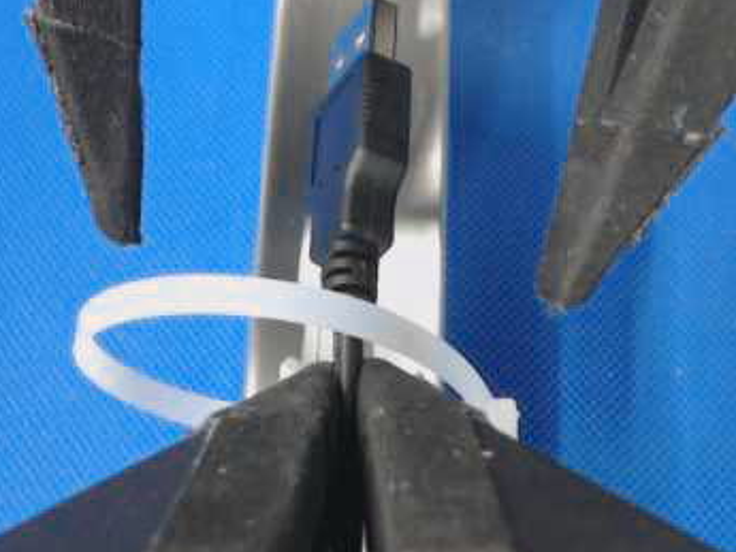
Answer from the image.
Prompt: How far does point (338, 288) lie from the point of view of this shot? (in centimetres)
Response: 17.3cm

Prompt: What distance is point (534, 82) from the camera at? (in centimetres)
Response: 26.3cm

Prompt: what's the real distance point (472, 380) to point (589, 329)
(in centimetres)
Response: 7.0cm

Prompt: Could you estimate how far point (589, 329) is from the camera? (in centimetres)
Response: 24.1cm

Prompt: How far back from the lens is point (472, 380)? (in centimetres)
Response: 17.6cm

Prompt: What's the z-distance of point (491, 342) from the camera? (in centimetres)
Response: 23.8cm

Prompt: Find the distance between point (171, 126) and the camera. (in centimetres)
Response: 25.3cm

